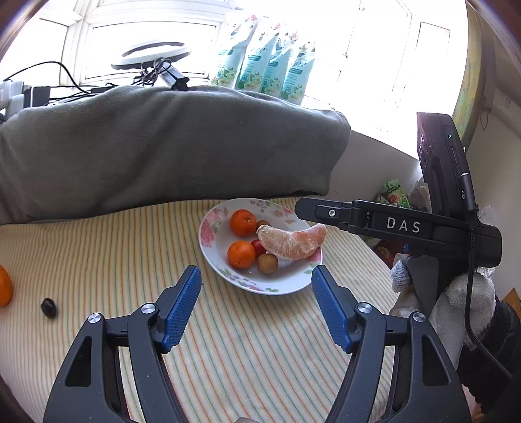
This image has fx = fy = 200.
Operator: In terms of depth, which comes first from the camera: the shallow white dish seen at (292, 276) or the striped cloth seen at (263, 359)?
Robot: The striped cloth
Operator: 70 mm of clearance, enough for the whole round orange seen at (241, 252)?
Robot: Yes
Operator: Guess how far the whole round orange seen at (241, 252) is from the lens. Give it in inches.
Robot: Roughly 9.6 in
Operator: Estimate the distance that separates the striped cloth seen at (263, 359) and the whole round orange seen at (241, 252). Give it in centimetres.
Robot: Roughly 13.2 cm
